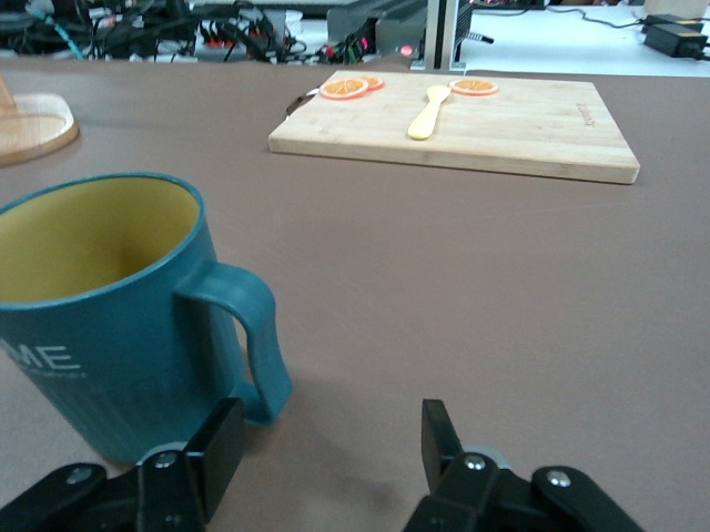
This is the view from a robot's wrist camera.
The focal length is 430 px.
Seen from the wrist camera, the teal cup sits off the gripper axis vertically, at 5.5 centimetres up.
To line up with the teal cup, the gripper must shift left.
Right now, the handle near (233, 288) is 6.8 centimetres from the gripper tips.
